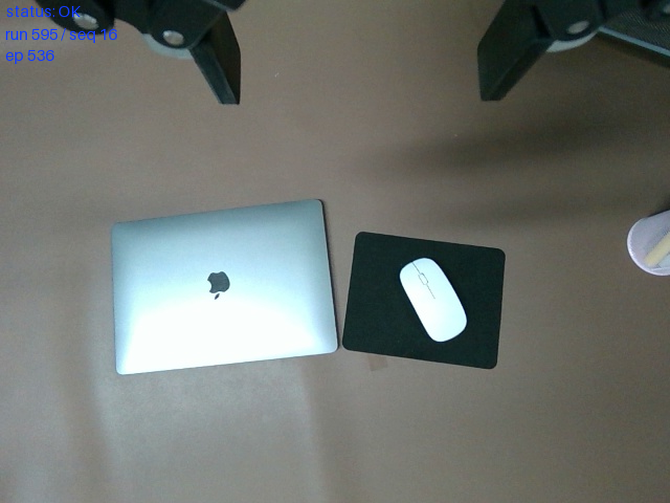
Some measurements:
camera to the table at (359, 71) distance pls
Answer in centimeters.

60.1

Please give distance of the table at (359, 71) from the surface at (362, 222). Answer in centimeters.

22.9

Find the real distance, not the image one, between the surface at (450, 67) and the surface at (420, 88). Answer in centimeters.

5.6

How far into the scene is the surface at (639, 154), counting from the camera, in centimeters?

56.8

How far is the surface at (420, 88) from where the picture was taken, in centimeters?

59.4

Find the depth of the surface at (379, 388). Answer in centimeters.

53.5

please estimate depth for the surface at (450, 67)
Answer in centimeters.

59.7

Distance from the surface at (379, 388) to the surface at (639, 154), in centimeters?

48.9

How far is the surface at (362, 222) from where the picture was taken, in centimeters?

56.8

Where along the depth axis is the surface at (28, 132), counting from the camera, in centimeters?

60.6

